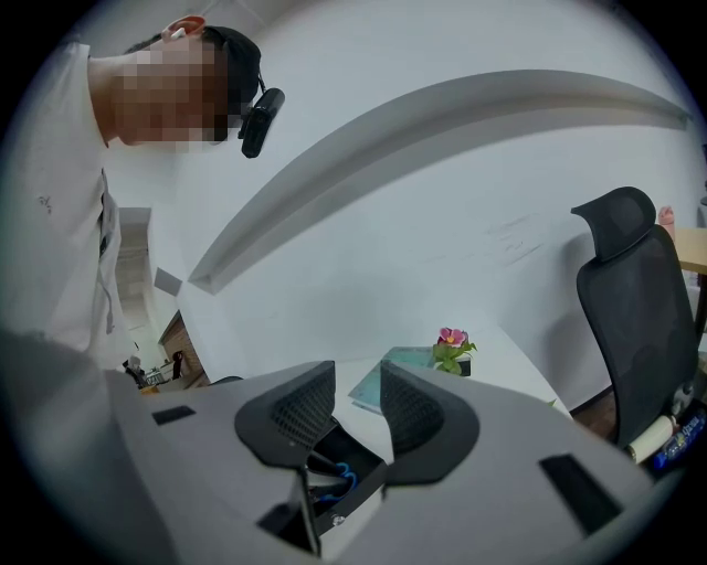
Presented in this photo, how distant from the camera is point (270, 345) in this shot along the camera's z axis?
81.5 cm

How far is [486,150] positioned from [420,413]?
662 millimetres

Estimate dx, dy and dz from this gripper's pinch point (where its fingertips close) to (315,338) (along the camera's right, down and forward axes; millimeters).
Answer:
(-172, 197, 585)

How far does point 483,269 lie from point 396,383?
51.2 centimetres

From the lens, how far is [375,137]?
1.384 ft

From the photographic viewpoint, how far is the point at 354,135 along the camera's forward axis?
0.389 meters

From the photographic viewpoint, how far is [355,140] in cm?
41.4

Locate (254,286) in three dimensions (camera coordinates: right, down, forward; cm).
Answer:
(-51.3, 2.9, 76.3)

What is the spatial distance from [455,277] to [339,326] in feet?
1.469

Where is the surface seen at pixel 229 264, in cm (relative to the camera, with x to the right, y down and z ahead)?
(-72.6, -9.3, 81.5)

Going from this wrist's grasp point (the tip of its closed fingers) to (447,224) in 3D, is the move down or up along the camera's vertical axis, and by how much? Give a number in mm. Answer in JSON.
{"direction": "up", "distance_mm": 221}

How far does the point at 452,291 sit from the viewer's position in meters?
0.480

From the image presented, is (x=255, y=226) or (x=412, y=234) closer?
(x=412, y=234)

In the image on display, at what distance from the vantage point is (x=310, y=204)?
0.580m

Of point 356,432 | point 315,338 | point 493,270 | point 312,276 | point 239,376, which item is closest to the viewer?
point 356,432

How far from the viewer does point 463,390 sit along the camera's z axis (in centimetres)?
6.3

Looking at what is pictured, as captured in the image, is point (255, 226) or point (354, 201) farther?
point (255, 226)

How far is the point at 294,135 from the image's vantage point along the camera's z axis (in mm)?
393

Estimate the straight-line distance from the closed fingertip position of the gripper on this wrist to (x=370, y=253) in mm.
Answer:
463

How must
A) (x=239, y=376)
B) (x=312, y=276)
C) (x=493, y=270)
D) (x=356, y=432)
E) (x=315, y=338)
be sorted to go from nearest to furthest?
(x=356, y=432) → (x=493, y=270) → (x=312, y=276) → (x=315, y=338) → (x=239, y=376)

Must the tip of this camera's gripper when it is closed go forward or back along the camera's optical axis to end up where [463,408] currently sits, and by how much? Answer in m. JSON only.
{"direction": "back", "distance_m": 0.056}

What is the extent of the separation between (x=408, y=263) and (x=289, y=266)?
1.522ft

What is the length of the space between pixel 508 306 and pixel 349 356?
611 mm

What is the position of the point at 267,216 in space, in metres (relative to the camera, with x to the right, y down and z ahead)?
(-0.381, -0.274, 0.642)

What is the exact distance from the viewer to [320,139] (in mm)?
368

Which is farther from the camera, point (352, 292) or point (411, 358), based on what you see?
point (352, 292)

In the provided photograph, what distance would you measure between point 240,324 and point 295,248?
662 millimetres
